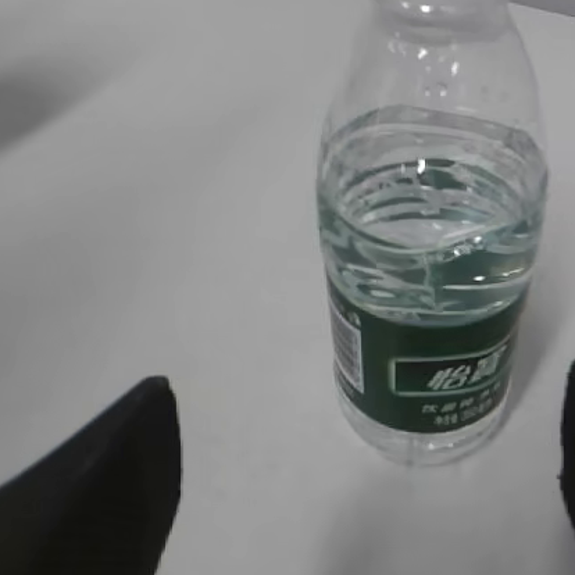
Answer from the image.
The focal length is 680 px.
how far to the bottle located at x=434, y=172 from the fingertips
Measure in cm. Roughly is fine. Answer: ~6 centimeters.
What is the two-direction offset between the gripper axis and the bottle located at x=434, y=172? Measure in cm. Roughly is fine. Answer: Right 2 centimeters; up 3 centimeters.
